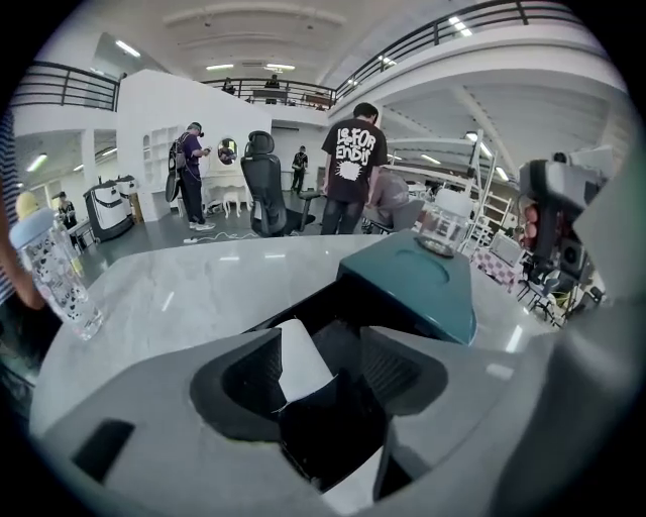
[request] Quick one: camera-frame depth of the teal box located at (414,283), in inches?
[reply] roughly 6.0in
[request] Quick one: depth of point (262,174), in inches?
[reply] roughly 40.7in
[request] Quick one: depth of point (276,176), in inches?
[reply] roughly 39.8in
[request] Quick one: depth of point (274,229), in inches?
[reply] roughly 50.3in
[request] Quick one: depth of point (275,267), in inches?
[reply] roughly 12.8in
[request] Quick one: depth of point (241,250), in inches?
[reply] roughly 14.1in
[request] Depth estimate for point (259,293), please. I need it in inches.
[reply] roughly 10.1in
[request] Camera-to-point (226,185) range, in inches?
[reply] roughly 106.8in
